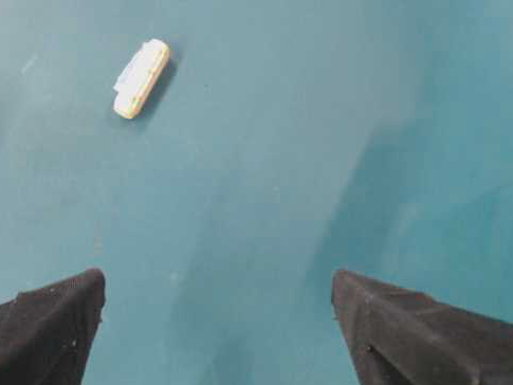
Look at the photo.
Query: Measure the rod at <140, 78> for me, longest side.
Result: approximately 1.0 inches
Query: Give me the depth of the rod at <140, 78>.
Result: approximately 7.7 inches
